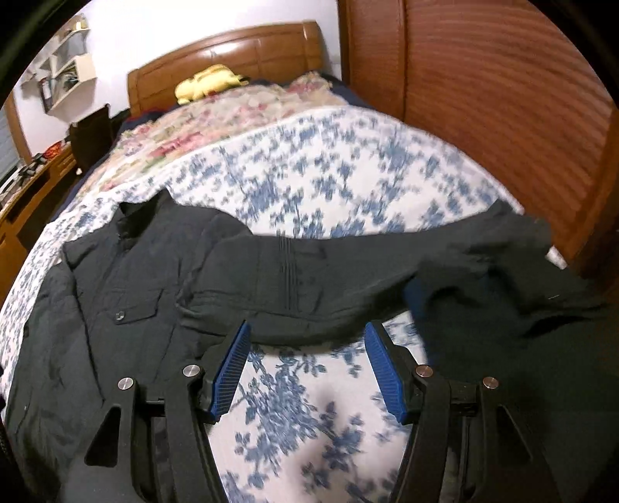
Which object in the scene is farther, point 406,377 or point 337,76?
point 337,76

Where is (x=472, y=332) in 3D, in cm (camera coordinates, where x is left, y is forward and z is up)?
(-12.9, 15.5, -5.1)

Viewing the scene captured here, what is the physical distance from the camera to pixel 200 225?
0.295m

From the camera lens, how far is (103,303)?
0.796 ft

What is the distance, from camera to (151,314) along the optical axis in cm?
22.3

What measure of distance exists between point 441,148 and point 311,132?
243mm

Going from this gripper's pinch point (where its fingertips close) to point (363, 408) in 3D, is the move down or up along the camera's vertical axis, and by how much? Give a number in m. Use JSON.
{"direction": "down", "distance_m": 0.067}

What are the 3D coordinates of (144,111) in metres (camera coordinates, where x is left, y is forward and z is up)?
(1.059, 1.031, 0.998)

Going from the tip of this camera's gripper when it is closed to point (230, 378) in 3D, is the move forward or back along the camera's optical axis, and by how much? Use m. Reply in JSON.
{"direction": "back", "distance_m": 0.049}

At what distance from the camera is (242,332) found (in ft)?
0.338

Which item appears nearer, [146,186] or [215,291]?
[215,291]

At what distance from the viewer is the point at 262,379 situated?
0.178 m

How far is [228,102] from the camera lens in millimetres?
891

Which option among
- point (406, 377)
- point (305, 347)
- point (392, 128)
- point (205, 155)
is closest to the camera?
point (406, 377)

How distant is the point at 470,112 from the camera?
315 millimetres

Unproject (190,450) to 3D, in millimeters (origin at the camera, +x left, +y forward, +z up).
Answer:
(29, 41, -45)

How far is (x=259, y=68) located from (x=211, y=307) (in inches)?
56.82

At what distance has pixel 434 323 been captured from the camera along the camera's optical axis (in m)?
0.167

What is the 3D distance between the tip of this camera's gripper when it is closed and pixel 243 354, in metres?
0.041

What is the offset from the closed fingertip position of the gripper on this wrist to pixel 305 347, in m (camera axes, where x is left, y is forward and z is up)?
(0.004, 0.062, -0.029)

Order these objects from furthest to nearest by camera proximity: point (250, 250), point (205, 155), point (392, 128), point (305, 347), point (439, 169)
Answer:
point (205, 155) → point (392, 128) → point (439, 169) → point (250, 250) → point (305, 347)

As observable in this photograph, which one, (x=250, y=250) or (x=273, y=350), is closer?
(x=273, y=350)

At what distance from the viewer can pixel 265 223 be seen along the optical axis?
296 mm

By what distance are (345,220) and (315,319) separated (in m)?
0.132

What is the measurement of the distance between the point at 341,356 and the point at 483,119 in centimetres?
45.4

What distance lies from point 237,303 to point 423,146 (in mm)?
366

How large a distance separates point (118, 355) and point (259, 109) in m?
0.867
